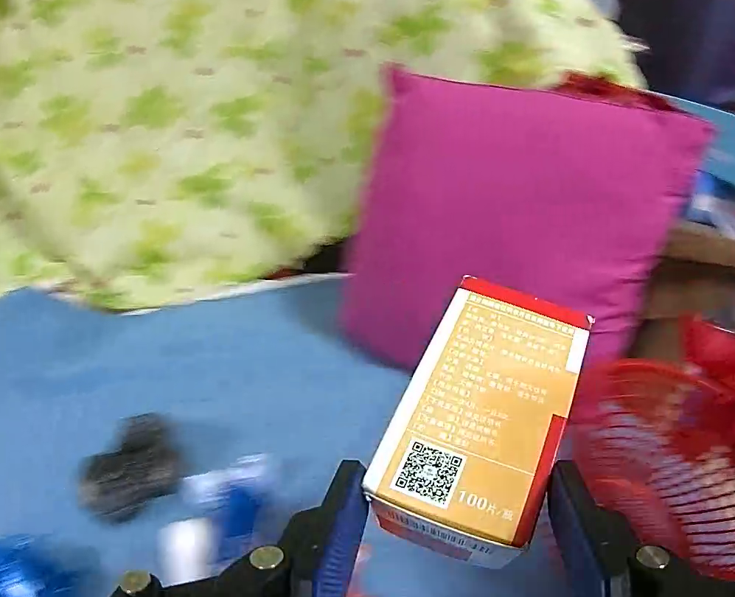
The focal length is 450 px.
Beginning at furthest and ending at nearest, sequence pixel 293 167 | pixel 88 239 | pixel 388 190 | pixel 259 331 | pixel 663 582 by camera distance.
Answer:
pixel 293 167 > pixel 88 239 > pixel 259 331 > pixel 388 190 > pixel 663 582

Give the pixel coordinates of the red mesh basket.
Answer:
[689, 477]

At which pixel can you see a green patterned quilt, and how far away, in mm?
(196,85), 866 mm

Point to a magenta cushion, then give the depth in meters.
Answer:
(520,203), 0.417 meters

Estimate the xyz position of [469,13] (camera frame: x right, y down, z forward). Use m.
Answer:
(0.138, -0.467, 0.615)

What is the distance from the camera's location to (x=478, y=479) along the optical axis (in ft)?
0.356

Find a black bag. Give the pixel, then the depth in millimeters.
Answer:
[130,465], 341 millimeters

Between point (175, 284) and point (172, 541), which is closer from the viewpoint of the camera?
point (172, 541)

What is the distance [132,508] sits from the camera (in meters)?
0.326

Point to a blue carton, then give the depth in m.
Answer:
(232,499), 0.273 m

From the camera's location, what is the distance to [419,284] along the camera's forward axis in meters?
0.493

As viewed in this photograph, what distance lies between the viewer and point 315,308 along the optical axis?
72.9 cm

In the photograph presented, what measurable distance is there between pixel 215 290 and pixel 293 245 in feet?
0.630

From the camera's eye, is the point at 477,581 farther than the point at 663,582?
Yes

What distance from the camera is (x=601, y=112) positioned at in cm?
38.6

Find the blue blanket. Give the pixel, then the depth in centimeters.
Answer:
(85, 381), 51.3 centimeters

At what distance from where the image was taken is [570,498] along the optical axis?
0.295 ft

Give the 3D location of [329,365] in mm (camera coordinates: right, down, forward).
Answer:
(-49, 85, 575)

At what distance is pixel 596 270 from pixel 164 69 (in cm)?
93.1

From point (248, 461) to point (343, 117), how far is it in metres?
0.644

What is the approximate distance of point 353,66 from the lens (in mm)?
746

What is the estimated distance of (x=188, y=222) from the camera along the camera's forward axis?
858 mm

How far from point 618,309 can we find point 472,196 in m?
0.188
